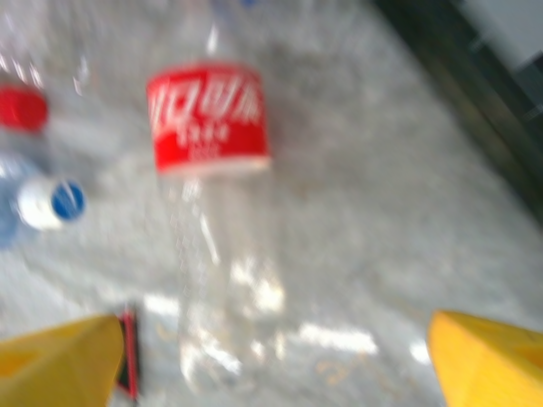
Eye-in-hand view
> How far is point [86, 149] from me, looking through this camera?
I'd say 237 mm.
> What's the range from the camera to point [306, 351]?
It's about 205 mm away.
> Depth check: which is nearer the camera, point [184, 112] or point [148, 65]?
Point [184, 112] sits closer.
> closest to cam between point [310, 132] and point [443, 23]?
Point [443, 23] is closer to the camera.
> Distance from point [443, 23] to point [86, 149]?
It comes to 233 mm.
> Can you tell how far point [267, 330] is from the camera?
211 mm from the camera.
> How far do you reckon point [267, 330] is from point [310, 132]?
About 127 mm, straight-line.
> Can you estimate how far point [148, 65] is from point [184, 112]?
roughly 99 mm
